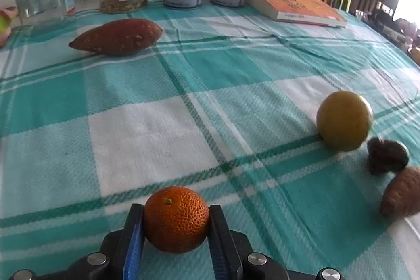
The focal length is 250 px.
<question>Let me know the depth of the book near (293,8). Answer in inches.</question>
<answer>Measured from the camera, the book near (293,8) is 13.9 in away.</answer>
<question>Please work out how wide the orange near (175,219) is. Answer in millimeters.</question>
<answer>The width of the orange near (175,219) is 28 mm.</answer>
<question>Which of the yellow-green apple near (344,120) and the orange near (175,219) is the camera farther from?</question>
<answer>Comparing how far the yellow-green apple near (344,120) and the orange near (175,219) are from the camera, the farther is the yellow-green apple.</answer>
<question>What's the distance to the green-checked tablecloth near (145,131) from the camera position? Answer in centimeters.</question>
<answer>The camera sees the green-checked tablecloth near (145,131) at a depth of 18.0 cm.</answer>
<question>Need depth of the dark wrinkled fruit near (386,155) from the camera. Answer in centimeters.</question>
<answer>The dark wrinkled fruit near (386,155) has a depth from the camera of 14.4 cm.</answer>
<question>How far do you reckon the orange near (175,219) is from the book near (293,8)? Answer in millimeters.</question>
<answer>Measured point to point, the orange near (175,219) and the book near (293,8) are 430 mm apart.</answer>
